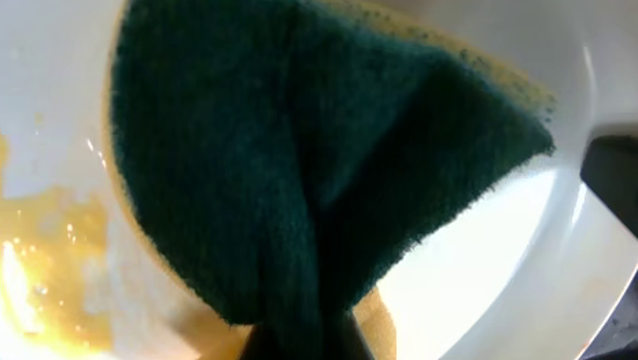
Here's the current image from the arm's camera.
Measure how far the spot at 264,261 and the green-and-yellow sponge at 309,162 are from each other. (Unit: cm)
Roughly 2.3 cm.

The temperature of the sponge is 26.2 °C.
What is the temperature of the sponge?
The sponge's temperature is 26.2 °C.

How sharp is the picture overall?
The picture is somewhat soft and blurry.

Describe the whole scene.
A sponge with a dark green scrubbing side and a yellow underside is bunched up over a glossy white dish. There is a wet, yellowish-orange smear on the left side of the dish. Dark objects are partly visible at the right and bottom edges.

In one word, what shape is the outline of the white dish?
Round

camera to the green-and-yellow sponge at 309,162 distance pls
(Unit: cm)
Roughly 9.4 cm.

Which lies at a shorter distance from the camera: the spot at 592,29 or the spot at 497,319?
The spot at 592,29 is closer to the camera.

